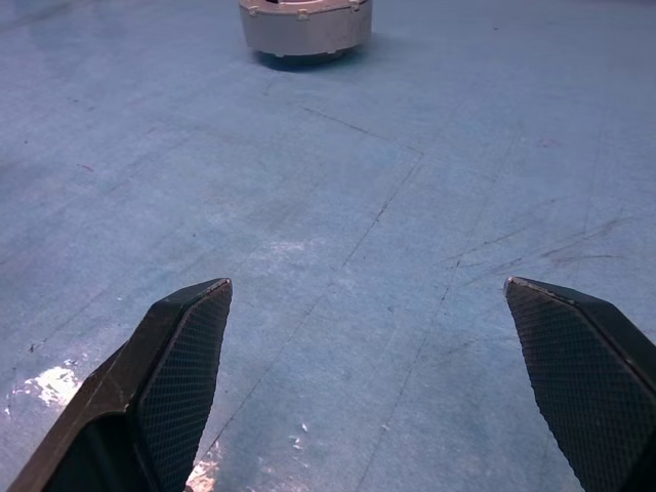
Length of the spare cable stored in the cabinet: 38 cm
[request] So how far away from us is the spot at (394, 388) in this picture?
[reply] I'd estimate 119 millimeters.
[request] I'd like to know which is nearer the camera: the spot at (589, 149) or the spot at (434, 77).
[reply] The spot at (589, 149) sits closer.
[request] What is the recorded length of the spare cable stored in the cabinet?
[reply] The recorded length of the spare cable is 38 cm.
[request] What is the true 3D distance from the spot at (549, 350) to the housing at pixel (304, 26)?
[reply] Straight line: 251 millimeters.
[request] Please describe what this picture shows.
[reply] The picture shows two dark gripper fingers held open above a scuffed blue surface, with a pale, rounded object partly visible at the top edge.
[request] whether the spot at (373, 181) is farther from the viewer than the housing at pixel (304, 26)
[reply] no
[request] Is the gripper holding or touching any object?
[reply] No, the gripper is open and there is nothing between its fingers.
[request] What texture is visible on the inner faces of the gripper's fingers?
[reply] The inner faces of the fingers have a fine, grid-like texture.
